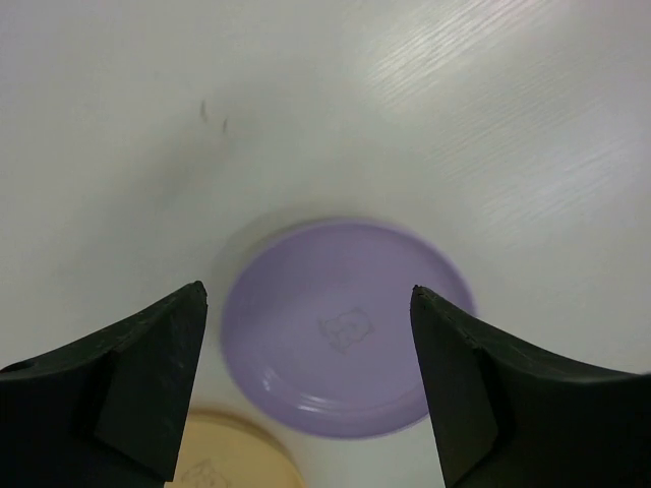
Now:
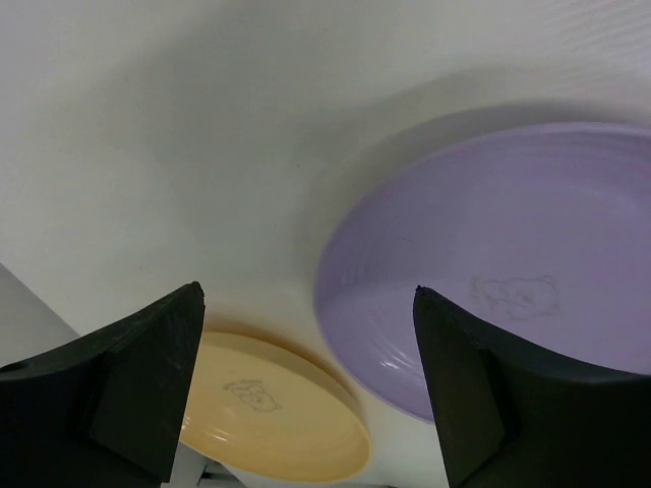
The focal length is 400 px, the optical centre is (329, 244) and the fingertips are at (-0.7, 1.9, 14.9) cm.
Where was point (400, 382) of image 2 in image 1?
[316, 418]
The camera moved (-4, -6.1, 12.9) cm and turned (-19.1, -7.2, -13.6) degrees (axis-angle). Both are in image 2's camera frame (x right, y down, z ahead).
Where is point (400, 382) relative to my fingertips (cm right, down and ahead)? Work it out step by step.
Same point in image 1: (316, 418)
Lens distortion: small
With the camera's turn undone = (316, 418) rotated by (19.1, 7.2, 13.6) degrees = (343, 274)
Shift in y = 274 - 382 = -108 px
Pixels from centre = 274 - 244 = 30 px
Depth = (focal length * move down - pixels from centre * move ahead) / shift = (400 * (-6.1) - 30 * 12.9) / (-108) = (-2440 - 387) / (-108) = -2827 / (-108) = 26.2 cm
Right of the camera = (x - centre x) * depth / focal length = (400 - 329) * 26.2 / 400 = 4.7 cm
Down from the camera = (y - centre y) * depth / focal length = (382 - 244) * 26.2 / 400 = 9.0 cm
From the fingertips = (right, down, depth) - fingertips = (4.7, 9.0, 26.2) - (-0.7, 1.9, 14.9) = (5.4, 7.1, 11.3) cm
Between the fingers? no
